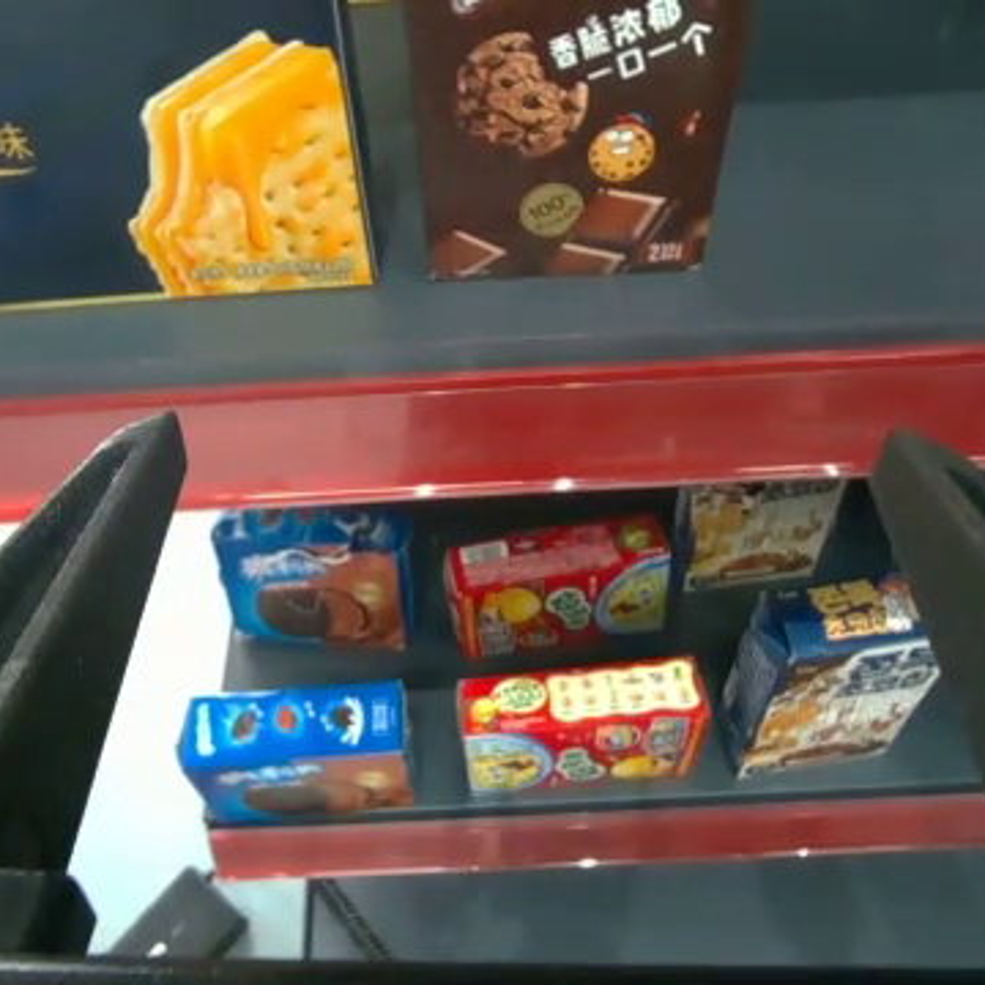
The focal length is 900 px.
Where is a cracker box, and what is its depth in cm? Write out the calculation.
Position in the image: (595, 723)
Edge pixels: (463, 739), (705, 713)
Span in pixels = √((705 - 463)² + (739 - 713)²) = 243 px
Actual span ≈ 13.8 cm
Depth = focal length × actual span / span in pixels = 900 × 13.8 / 243 = 51.1 cm
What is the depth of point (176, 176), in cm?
24.6
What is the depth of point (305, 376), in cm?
26.1
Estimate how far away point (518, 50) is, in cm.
22.2
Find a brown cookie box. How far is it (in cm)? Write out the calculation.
Position in the image: (575, 91)
Edge pixels: (419, 139), (723, 139)
Span in pixels = 723 - 419 = 304 px
Actual span ≈ 8.3 cm
Depth = focal length × actual span / span in pixels = 900 × 8.3 / 304 = 24.6 cm
